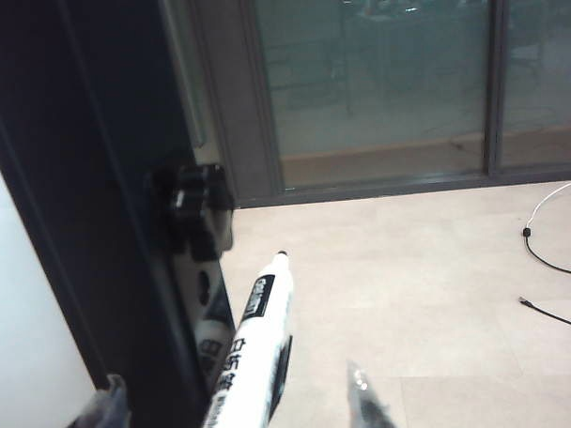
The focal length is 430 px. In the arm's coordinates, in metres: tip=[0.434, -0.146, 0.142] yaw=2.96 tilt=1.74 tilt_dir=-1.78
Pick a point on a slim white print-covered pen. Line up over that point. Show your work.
Slim white print-covered pen: pixel (250, 376)
Spot straight below the gripper: (241, 412)
Gap right in the picture ≈ 0.001 m
Gap up in the picture ≈ 0.010 m
Picture right, in the arm's axes = (cos(yaw), sin(yaw)) = (cos(2.96), sin(2.96)) = (-0.984, 0.181)
Picture up, in the arm's axes = (-sin(yaw), cos(yaw)) = (-0.181, -0.984)
Move = gap right × picture right + gap up × picture up = 0.001 × (-0.984, 0.181) + 0.010 × (-0.181, -0.984) = (-0.003, -0.010) m
Goal = tip + move = (0.434, -0.146) + (-0.003, -0.010) = (0.431, -0.156) m
Distance to move = √((-0.003)² + (-0.010)²) = 0.010 m
Already lined up (within 0.02 m)? 0.010 < 0.02, so yes
